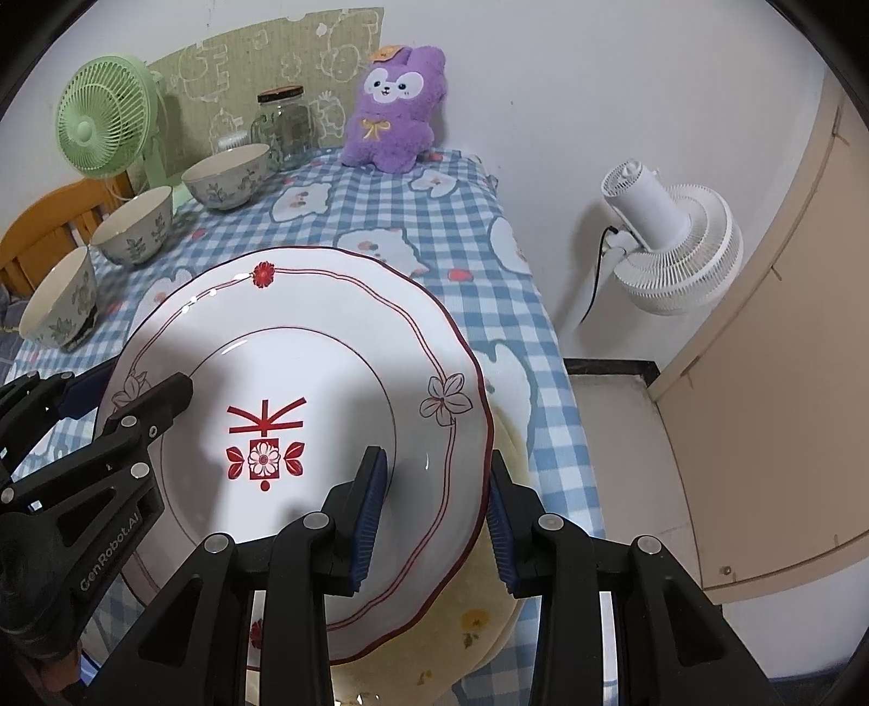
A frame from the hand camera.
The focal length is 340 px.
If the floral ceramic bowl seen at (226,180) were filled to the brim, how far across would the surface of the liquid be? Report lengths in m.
0.12 m
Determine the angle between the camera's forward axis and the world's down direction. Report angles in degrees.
38°
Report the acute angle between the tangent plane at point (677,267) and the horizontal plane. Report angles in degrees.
62°
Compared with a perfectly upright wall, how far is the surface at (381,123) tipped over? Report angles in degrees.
16°
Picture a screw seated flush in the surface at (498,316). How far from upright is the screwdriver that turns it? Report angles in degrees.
0°
